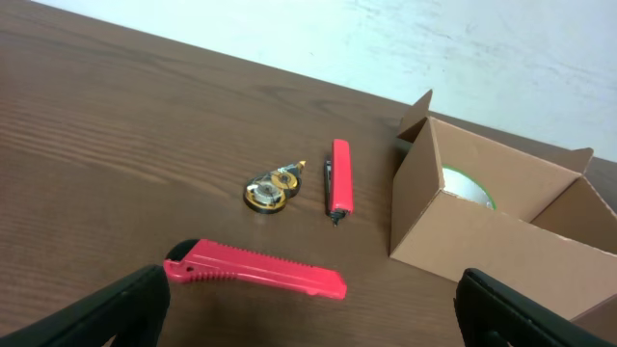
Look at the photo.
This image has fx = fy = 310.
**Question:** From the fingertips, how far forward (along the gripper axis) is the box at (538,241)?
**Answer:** Estimated 0.13 metres.

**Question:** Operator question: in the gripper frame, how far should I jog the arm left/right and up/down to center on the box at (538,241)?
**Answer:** Shift 0.18 metres to the right and 0.08 metres down.

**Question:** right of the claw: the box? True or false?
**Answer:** True

